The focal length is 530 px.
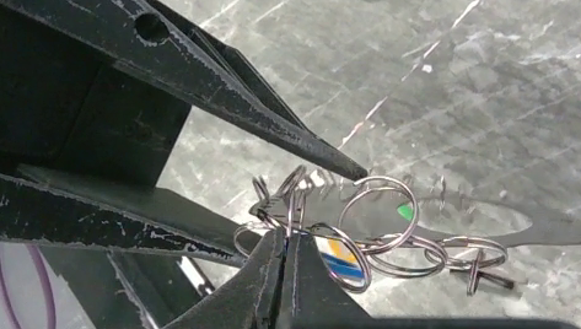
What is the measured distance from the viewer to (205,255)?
16.8 centimetres

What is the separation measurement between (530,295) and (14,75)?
1.112 feet

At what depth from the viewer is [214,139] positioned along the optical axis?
1.586 feet

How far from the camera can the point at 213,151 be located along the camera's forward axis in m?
0.483

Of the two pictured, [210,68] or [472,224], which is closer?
[210,68]

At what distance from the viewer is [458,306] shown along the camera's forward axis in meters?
0.377

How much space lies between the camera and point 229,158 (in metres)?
0.475

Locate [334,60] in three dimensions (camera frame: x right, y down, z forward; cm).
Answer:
(3.7, -8.6, 44.5)

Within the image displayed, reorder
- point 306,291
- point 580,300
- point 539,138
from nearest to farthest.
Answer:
point 306,291 → point 580,300 → point 539,138

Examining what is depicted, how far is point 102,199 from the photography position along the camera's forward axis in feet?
0.514

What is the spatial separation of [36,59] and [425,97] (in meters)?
0.311

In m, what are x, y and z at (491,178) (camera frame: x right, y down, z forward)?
(0.146, 0.010, 0.379)

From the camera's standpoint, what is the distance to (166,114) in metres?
0.196

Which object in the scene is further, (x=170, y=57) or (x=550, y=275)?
(x=550, y=275)

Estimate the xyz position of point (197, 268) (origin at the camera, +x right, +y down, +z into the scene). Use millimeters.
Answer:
(-82, 92, 472)

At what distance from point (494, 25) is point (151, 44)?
1.041ft

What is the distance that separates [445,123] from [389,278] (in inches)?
4.88

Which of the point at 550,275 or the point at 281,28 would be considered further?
the point at 281,28

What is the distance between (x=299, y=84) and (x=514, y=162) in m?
0.185

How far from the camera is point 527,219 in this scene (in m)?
0.365

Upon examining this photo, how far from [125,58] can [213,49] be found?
5.3cm

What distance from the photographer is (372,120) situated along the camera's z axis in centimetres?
42.4

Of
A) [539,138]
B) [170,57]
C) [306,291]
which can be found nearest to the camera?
[306,291]
